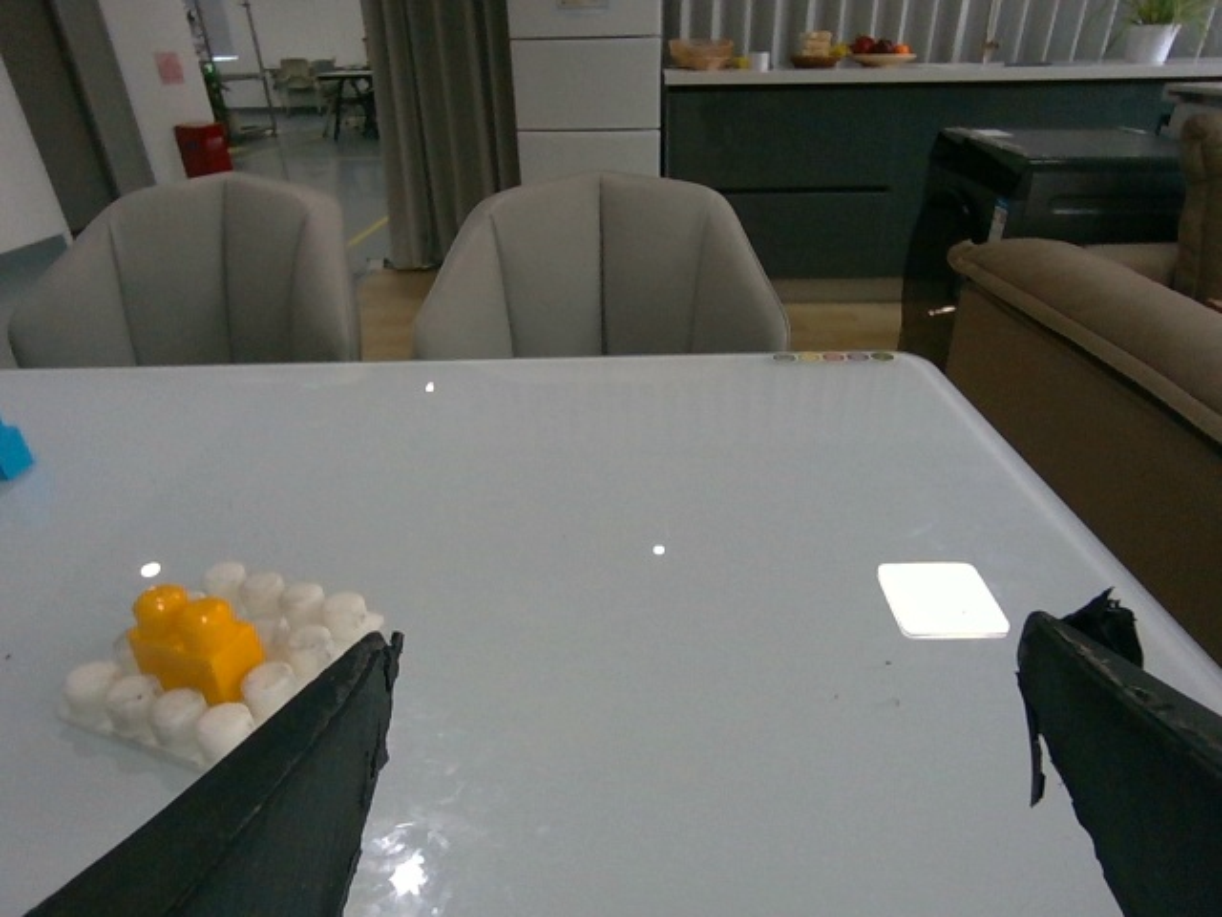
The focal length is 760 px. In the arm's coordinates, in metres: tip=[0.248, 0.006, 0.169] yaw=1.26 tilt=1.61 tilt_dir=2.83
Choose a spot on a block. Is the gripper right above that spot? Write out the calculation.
Block: at (189, 640)
Spot straight below the gripper: below the image
Offset right in the image ≈ -0.237 m
Offset up in the image ≈ 0.228 m
Image right, in the arm's axes = (cos(yaw), sin(yaw)) = (cos(1.26), sin(1.26)) = (0.306, 0.952)
Image up, in the arm's axes = (-sin(yaw), cos(yaw)) = (-0.952, 0.306)
Move = offset right × image right + offset up × image up = -0.237 × (0.306, 0.952) + 0.228 × (-0.952, 0.306) = (-0.290, -0.156) m
New position = tip + move = (0.248, 0.006) + (-0.290, -0.156) = (-0.042, -0.150) m
Distance to move = √((-0.290)² + (-0.156)²) = 0.329 m
Lined up (within 0.02 m)? 0.329 ≥ 0.02, so no
